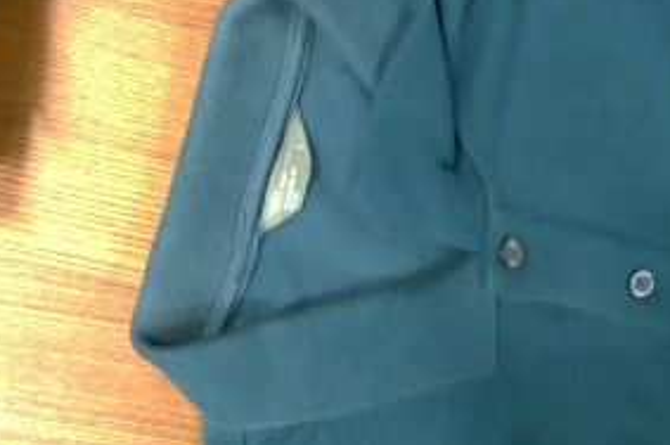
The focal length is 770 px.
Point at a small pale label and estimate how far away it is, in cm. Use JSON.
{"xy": [294, 155], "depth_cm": 29.5}
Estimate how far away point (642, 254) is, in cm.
32.8
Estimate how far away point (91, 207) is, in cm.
29.8
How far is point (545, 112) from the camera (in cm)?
31.4
